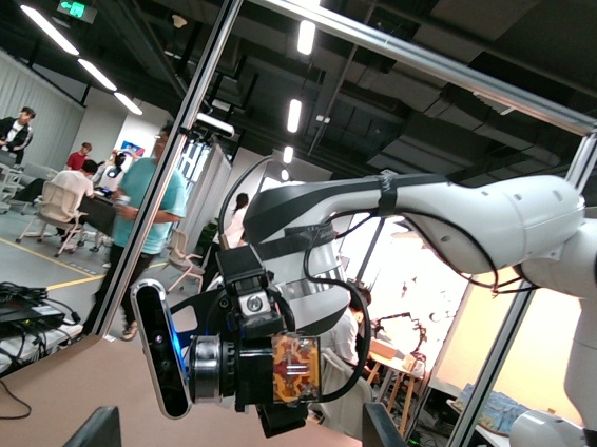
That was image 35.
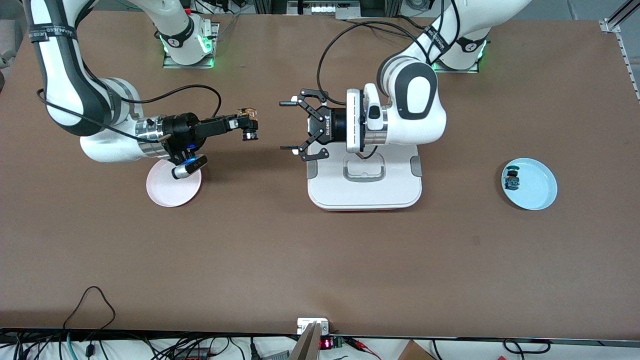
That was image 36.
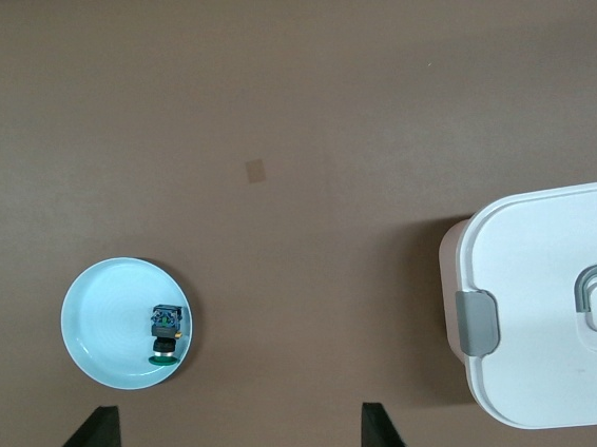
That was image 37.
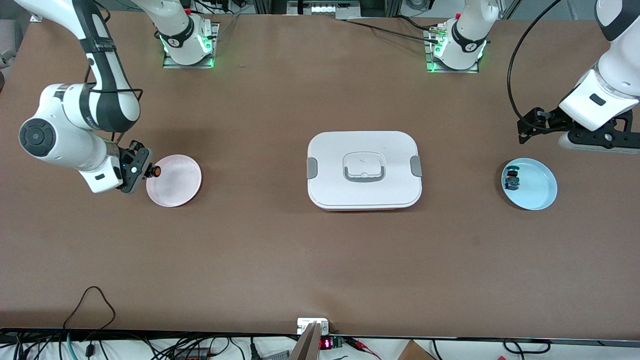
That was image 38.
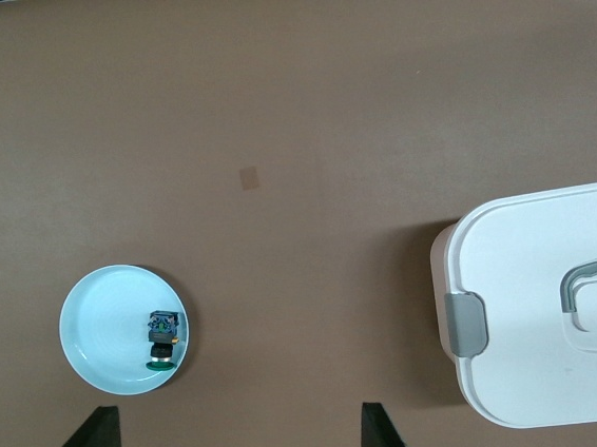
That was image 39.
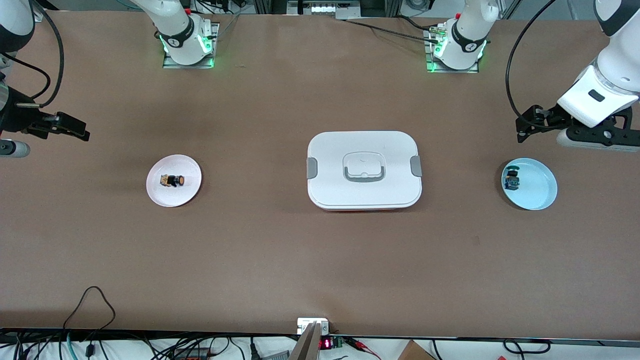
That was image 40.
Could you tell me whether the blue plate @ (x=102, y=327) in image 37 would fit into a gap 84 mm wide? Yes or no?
No
